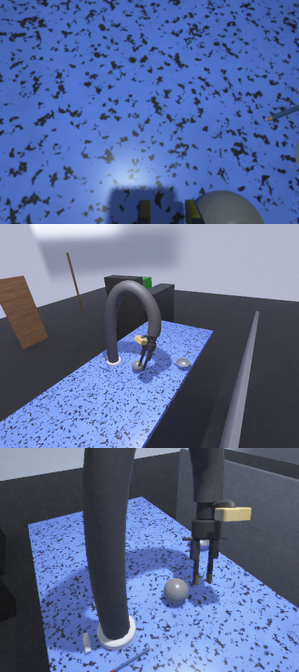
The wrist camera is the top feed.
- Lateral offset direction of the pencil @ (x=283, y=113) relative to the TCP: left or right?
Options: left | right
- right
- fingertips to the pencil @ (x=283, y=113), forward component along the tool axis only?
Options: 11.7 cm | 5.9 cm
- 11.7 cm
